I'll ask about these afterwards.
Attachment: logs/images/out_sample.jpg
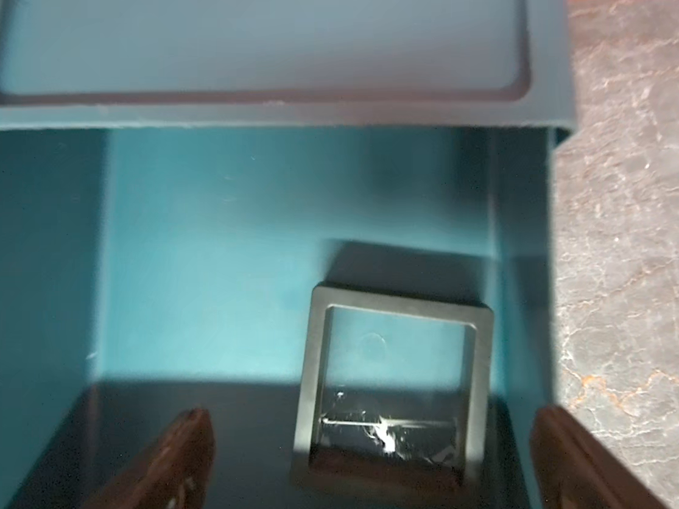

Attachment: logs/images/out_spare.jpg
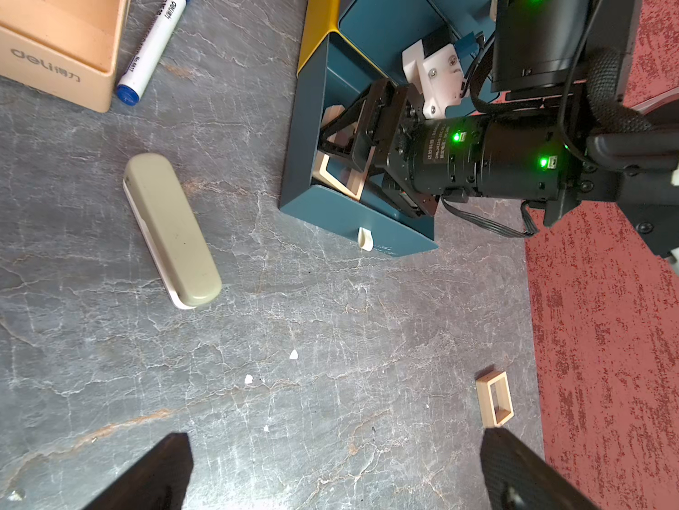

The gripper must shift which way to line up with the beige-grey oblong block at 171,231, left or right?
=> left
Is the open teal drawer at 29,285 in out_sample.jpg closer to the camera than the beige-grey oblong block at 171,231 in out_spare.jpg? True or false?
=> True.
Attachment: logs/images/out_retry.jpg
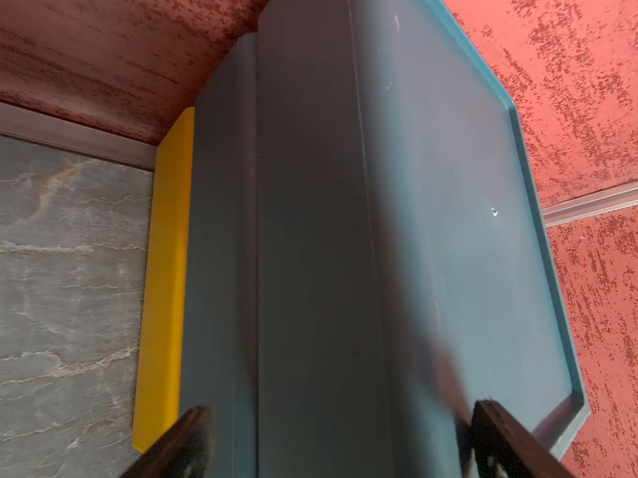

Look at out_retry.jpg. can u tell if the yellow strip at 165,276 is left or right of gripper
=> left
